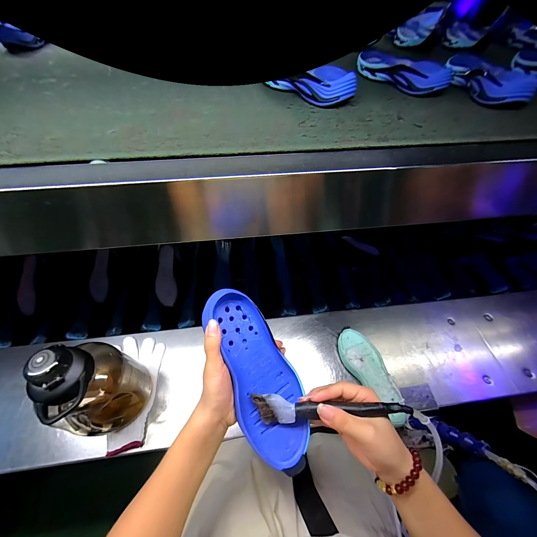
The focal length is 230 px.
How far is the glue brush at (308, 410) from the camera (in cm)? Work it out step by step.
Opposite edges: (256, 409), (413, 409)
True size across the line of sight ≈ 17.8 cm
Apparent size = 413 - 256 = 157 px
Depth = focal length × true size / apparent size = 230 × 17.8 / 157 = 26.1 cm
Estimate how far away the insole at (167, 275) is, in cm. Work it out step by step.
Opposite edges: (166, 245), (166, 307)
True size across the line of sight ≈ 17.8 cm
Apparent size = 307 - 245 = 62 px
Depth = focal length × true size / apparent size = 230 × 17.8 / 62 = 66.0 cm
